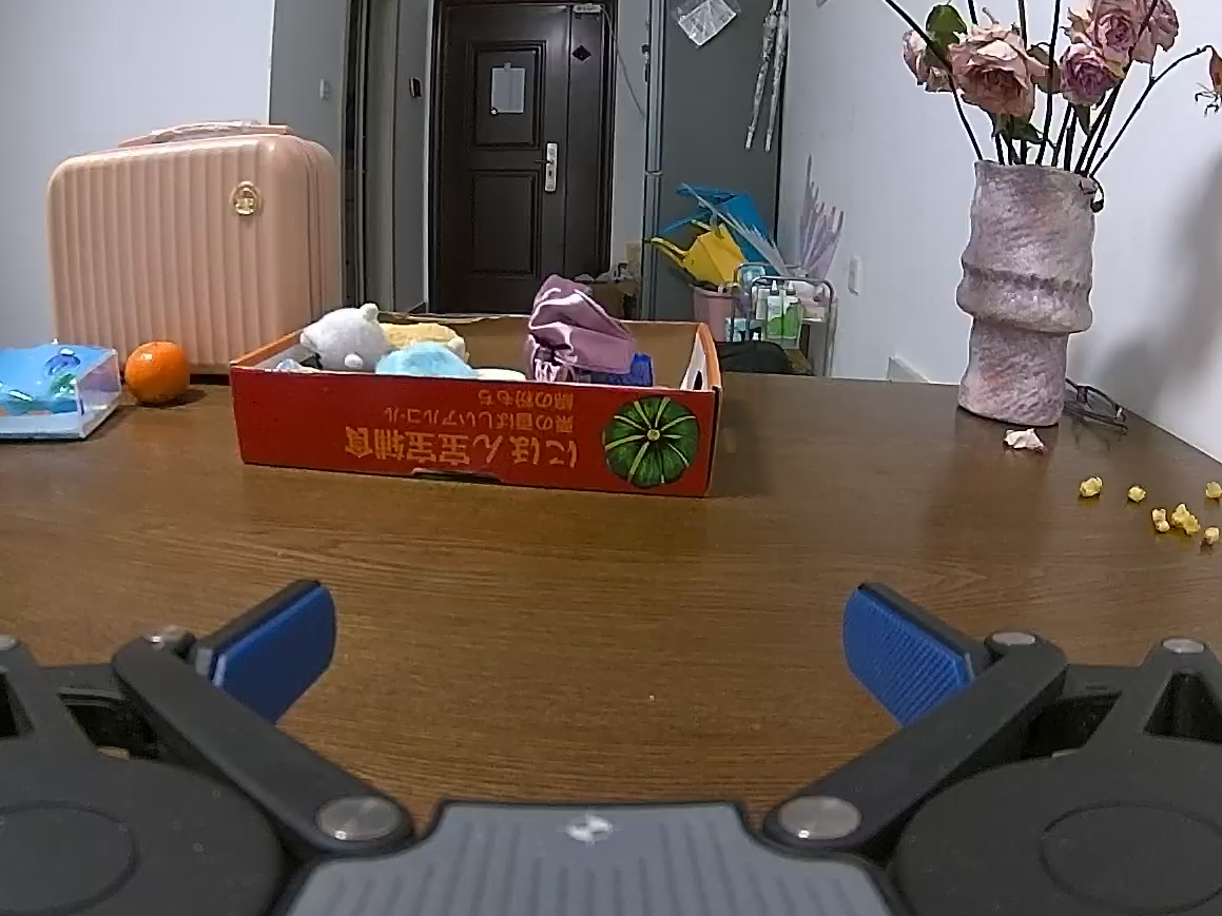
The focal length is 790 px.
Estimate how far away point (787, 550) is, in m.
0.425
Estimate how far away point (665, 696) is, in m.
0.301
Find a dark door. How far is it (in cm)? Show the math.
Position in the image: (522, 159)
Edges: (435, 150), (610, 154)
Size in pixels = √((610 - 435)² + (154 - 150)²) = 175 px
Physical size ≈ 113.9 cm
Distance from the camera = focal length · physical size / size in pixels = 790 · 113.9 / 175 = 514.2 cm
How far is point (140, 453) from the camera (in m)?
0.528
